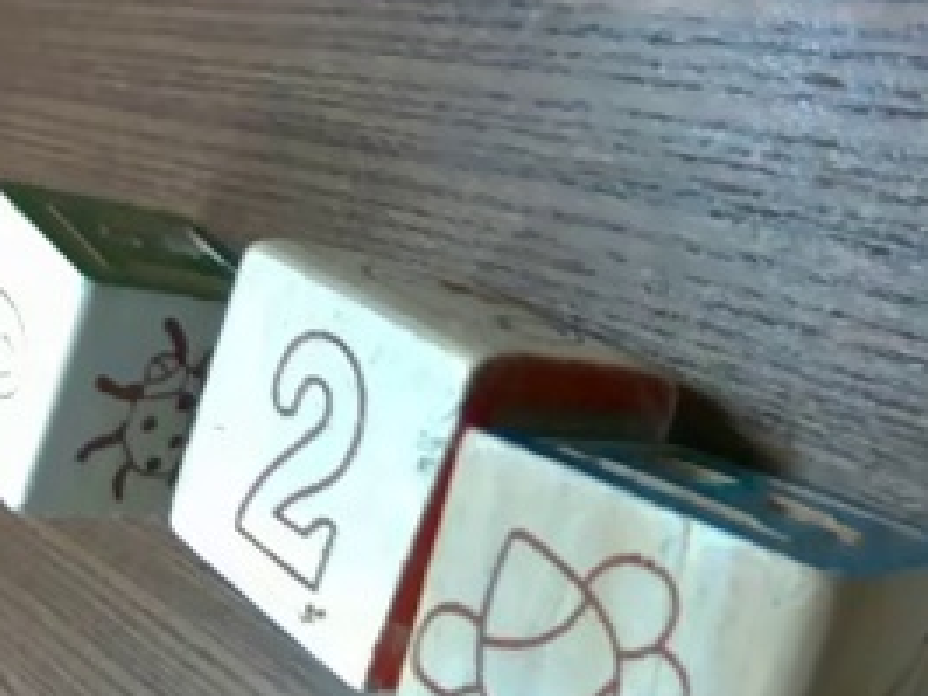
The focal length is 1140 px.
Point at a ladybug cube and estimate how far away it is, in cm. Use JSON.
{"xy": [75, 358], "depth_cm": 12.4}
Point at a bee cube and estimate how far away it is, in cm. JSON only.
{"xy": [646, 690], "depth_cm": 7.1}
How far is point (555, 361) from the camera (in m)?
0.087
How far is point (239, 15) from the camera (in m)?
0.151
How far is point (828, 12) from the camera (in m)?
0.095
